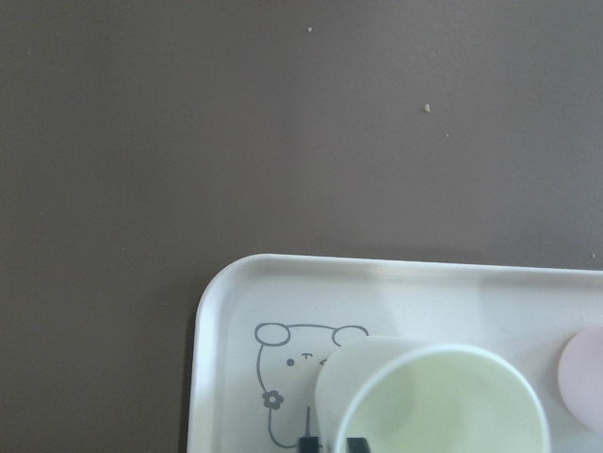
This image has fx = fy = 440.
How long would a straight line from the point at (346, 286) to the point at (254, 395) be in cm? Answer: 7.4
Tell me the distance from the camera to the point at (173, 17). Measure in cm. Answer: 24.2
Length of the straight line joining the point at (402, 107) and the point at (14, 384) in cm? Answer: 25.0
What depth does the camera see the point at (402, 107) at in cm? Answer: 24.8
Estimate the distance from the camera to the point at (254, 395). Measure in cm. Answer: 22.5
How far from the camera would you say the point at (346, 286) is in cm? Answer: 23.5
